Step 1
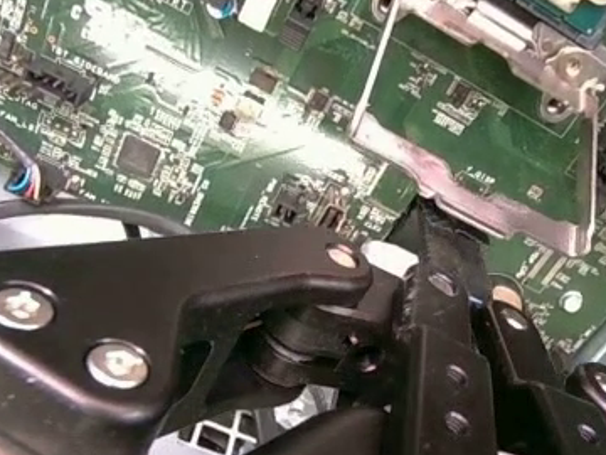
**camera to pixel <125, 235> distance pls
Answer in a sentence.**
Pixel <125, 235> has a depth from the camera of 9.2 inches.

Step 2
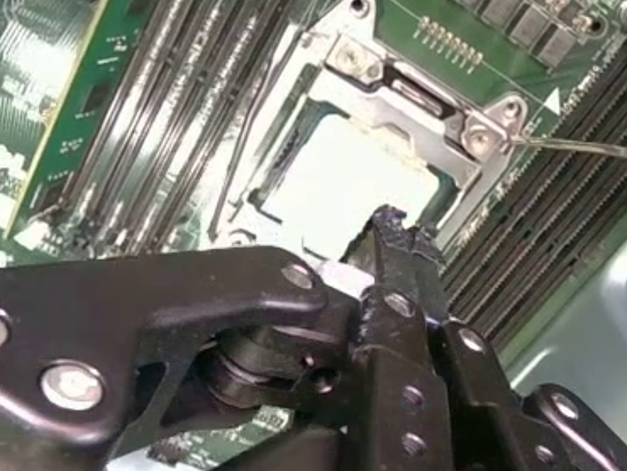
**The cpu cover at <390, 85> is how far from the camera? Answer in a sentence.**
From the lens, the cpu cover at <390, 85> is about 7.9 inches away.

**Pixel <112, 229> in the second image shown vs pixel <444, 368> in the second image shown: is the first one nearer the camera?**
no

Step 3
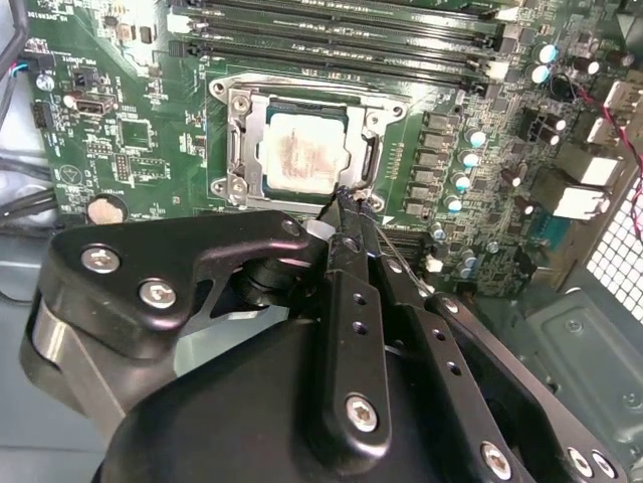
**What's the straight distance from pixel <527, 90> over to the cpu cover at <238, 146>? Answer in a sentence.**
A straight line from pixel <527, 90> to the cpu cover at <238, 146> would be 6.1 inches long.

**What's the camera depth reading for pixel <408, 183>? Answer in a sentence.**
Pixel <408, 183> has a depth from the camera of 9.2 inches.

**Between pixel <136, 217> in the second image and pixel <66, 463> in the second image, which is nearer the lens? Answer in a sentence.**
Looking at pixel <66, 463> in the second image and pixel <136, 217> in the second image, the camera sits closer to pixel <66, 463> in the second image.

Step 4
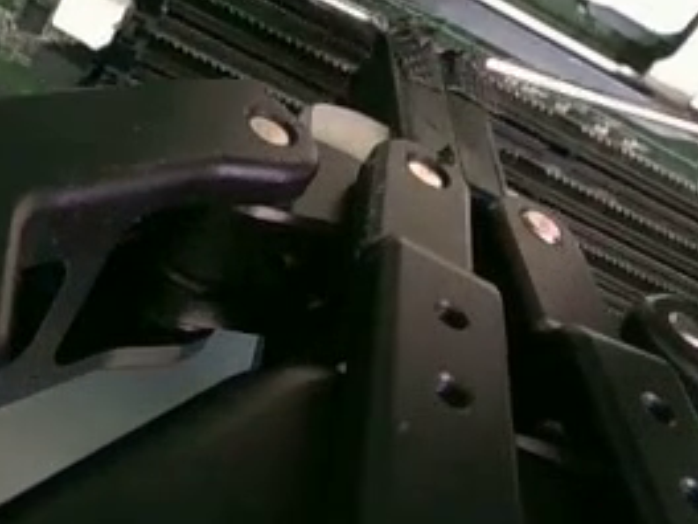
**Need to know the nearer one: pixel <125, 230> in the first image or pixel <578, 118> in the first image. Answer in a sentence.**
Looking at pixel <125, 230> in the first image and pixel <578, 118> in the first image, what sits nearer the lens is pixel <578, 118> in the first image.

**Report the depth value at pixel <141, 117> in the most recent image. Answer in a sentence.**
Pixel <141, 117> in the most recent image has a depth from the camera of 4.0 inches.

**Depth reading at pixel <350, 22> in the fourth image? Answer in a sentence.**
The camera sees pixel <350, 22> in the fourth image at a depth of 6.4 inches.

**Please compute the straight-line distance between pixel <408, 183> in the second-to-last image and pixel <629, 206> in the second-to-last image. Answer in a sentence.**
The vector from pixel <408, 183> in the second-to-last image to pixel <629, 206> in the second-to-last image has a length of 4.4 inches.

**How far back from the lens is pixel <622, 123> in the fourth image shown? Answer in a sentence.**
Seen from the camera, pixel <622, 123> in the fourth image shown lies at a depth of 6.9 inches.

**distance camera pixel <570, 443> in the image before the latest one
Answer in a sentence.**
From where the picture was taken, pixel <570, 443> in the image before the latest one is about 3.2 inches away.

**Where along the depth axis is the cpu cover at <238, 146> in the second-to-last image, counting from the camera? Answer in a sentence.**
Measured from the camera, the cpu cover at <238, 146> in the second-to-last image is 8.4 inches away.

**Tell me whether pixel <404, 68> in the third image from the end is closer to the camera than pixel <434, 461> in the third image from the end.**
no

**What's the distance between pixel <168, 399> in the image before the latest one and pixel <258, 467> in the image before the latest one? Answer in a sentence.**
Pixel <258, 467> in the image before the latest one lies at a distance from pixel <168, 399> in the image before the latest one of about 0.6 inches.

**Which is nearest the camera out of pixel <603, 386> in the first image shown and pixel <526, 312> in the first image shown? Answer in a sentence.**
In the comparison between pixel <603, 386> in the first image shown and pixel <526, 312> in the first image shown, the closer to the camera is pixel <603, 386> in the first image shown.

